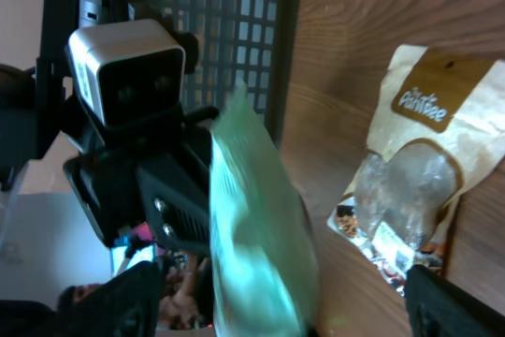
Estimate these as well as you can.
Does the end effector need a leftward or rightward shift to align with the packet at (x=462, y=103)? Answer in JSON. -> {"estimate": "right"}
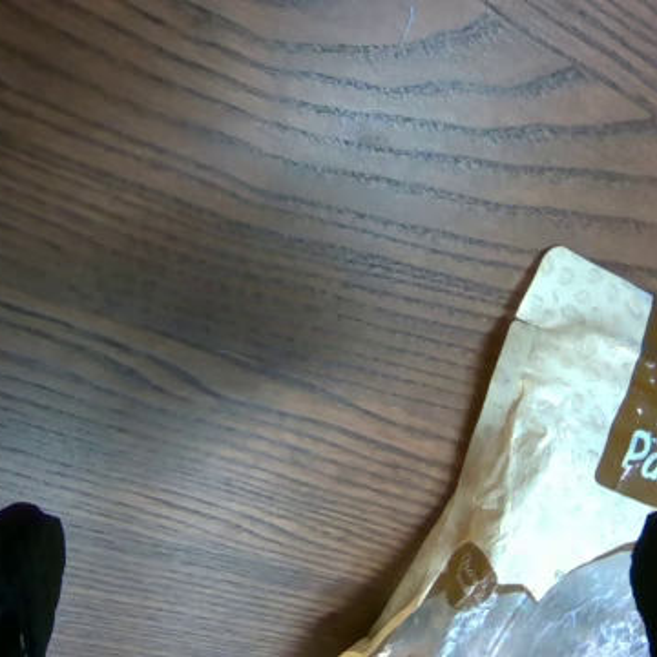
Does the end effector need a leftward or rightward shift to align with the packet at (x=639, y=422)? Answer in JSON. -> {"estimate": "right"}
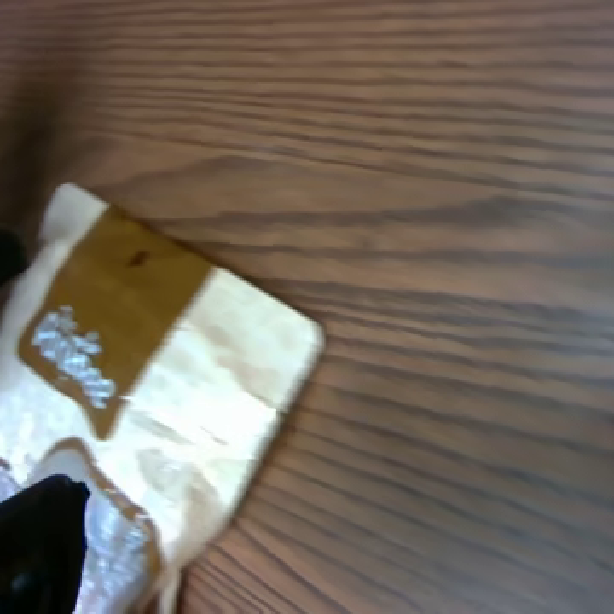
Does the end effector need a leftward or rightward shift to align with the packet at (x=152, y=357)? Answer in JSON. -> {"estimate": "left"}
